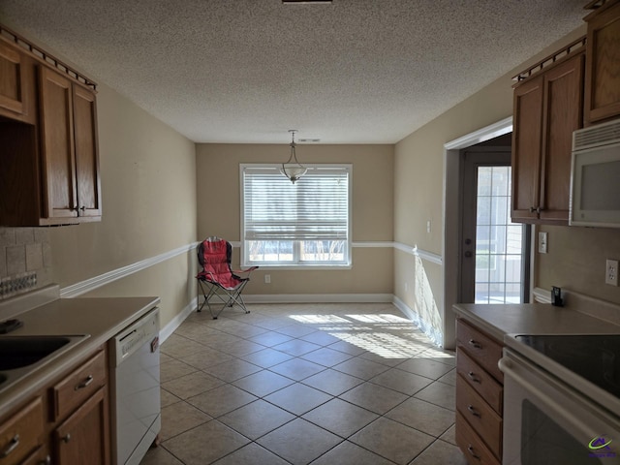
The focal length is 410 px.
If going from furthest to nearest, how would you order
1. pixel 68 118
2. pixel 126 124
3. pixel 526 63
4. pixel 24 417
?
pixel 126 124
pixel 526 63
pixel 68 118
pixel 24 417

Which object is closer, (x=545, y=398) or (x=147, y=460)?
(x=545, y=398)

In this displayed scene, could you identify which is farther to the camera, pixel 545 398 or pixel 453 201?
pixel 453 201

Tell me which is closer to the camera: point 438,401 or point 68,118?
point 68,118

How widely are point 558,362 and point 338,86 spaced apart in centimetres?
249

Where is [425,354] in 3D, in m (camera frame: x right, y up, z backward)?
(1.14, -1.20, -4.05)

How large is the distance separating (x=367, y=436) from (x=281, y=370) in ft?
4.03

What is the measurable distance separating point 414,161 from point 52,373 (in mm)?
4571

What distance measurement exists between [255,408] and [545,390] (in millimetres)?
2048

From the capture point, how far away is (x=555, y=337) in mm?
1784

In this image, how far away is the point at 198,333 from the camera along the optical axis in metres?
4.76

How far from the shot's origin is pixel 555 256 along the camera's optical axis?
2.47 meters

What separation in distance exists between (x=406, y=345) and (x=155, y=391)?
2.69m

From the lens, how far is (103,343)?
187cm

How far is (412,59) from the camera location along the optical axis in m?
2.66

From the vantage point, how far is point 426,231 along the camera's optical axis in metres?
4.70

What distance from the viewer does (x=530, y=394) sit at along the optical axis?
1.60 metres

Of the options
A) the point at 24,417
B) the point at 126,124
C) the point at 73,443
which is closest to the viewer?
the point at 24,417

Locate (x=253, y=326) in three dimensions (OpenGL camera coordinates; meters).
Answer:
(-0.69, -1.15, -5.01)

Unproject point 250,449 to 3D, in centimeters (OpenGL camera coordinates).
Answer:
(-36, -130, -246)

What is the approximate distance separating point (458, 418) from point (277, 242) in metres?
4.23

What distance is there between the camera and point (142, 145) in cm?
395

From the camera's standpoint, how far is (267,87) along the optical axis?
327 centimetres
